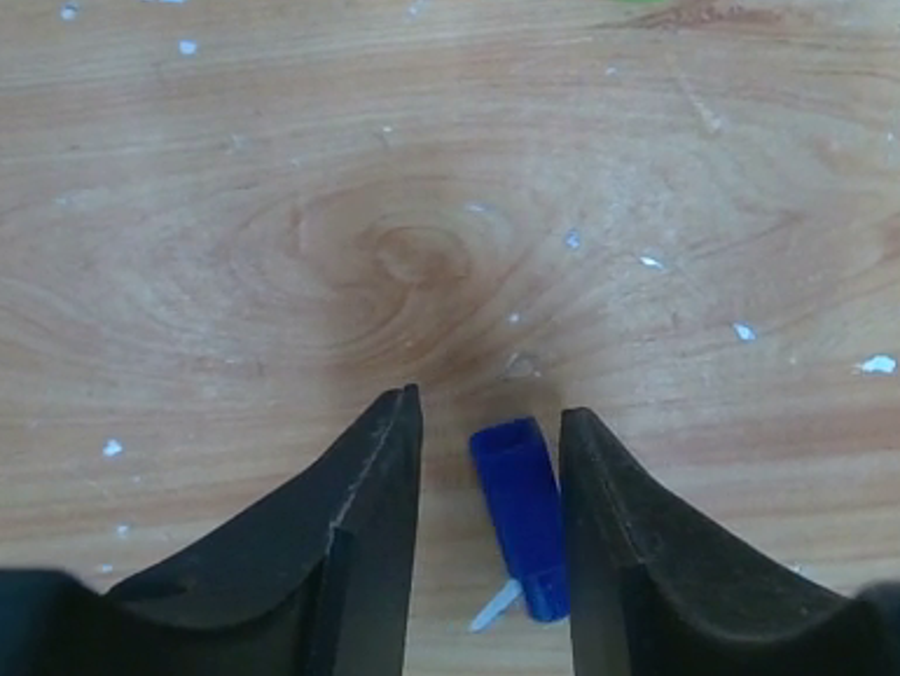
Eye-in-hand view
<question>To get my fingers lined up with the blue pen cap at pixel (x=520, y=508), which way and how far do I move sideways?</question>
<answer>0.6 cm right</answer>
<question>What's the camera's distance to the blue pen cap at pixel (x=520, y=508)?</question>
<answer>14.8 cm</answer>
